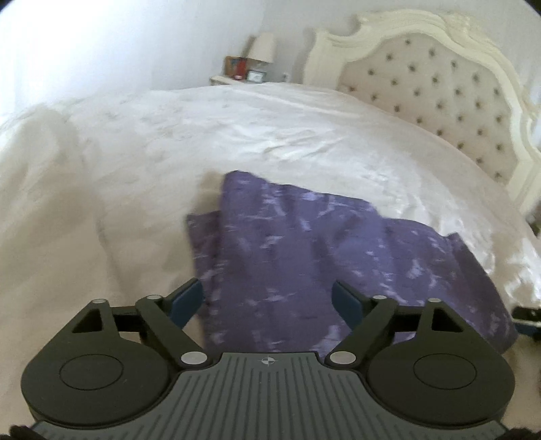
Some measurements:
Q1. Would you say the tufted headboard near 440,88 is behind the bed near 237,135, depth-wise, from the camera's view?
A. No B. Yes
A1. B

Q2. Tell me how far into the scene the point at 111,263 sits, measured from the camera.
A. 119 mm B. 201 mm
A2. B

Q3. Going by depth from the camera, is the point at 448,348 the nearer one relative to the point at 189,263?
A. No B. Yes
A3. B

